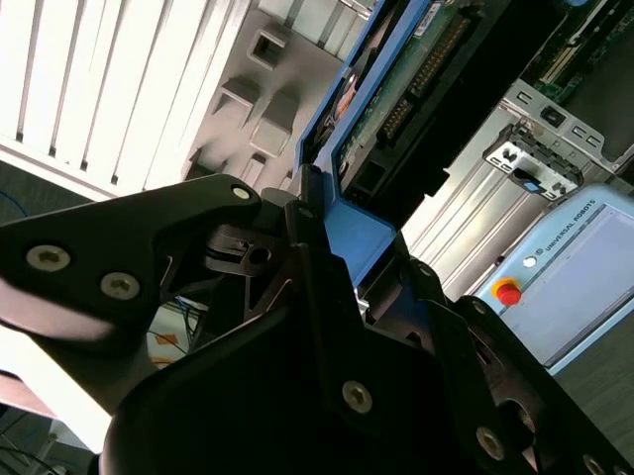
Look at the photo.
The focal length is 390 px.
Between the point at 146,225 and the point at 223,423, the one lying at greater depth is the point at 146,225.
In this image, the depth of the point at 108,287 is roughly 7 centimeters.
Going straight from the point at 456,252 to the point at 364,391 covers 52 centimeters.
From the lens, the point at 364,391 is about 7 centimeters away.
The segment joining the point at 182,84 and the point at 108,287 has a length of 44 centimeters.
